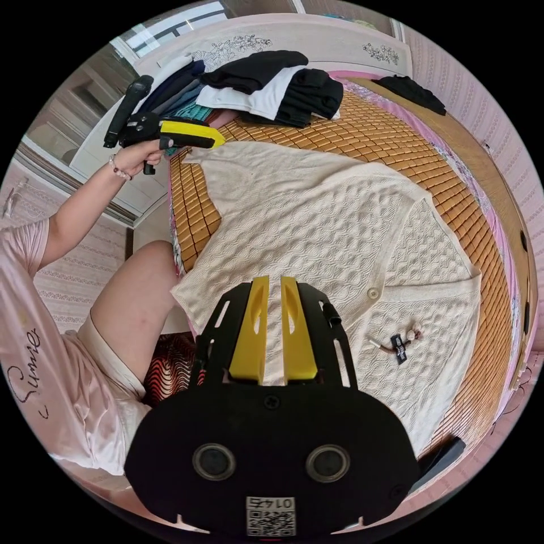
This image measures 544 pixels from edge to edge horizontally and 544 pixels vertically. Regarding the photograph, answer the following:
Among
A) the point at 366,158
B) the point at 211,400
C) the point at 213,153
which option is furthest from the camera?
the point at 213,153

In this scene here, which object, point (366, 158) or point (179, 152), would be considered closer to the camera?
point (366, 158)

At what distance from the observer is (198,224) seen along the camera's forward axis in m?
0.310

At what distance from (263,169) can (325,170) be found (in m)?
0.135

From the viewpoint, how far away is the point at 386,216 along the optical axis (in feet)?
0.772

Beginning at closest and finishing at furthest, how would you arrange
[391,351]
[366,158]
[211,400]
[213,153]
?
[211,400] < [391,351] < [366,158] < [213,153]

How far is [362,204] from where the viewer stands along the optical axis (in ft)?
0.813

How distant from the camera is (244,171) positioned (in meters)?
0.313

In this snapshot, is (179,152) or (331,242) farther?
(179,152)

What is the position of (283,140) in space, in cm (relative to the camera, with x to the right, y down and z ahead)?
(2.7, -35.1, 31.7)

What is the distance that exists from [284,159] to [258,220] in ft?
0.567

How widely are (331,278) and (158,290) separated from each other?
0.362m

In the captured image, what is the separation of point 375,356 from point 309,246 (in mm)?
204

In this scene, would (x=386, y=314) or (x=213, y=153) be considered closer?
(x=386, y=314)

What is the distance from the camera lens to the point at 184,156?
0.393 m

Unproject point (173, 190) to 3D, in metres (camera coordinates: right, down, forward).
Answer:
(-0.287, -0.251, 0.363)

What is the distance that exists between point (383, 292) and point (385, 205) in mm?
165

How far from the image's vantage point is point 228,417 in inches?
1.51

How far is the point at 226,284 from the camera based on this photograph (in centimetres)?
26.2

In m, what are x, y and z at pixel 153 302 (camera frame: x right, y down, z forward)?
(-0.273, 0.057, 0.301)

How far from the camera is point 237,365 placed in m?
0.061

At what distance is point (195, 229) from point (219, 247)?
3.49 inches

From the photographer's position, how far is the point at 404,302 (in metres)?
0.208
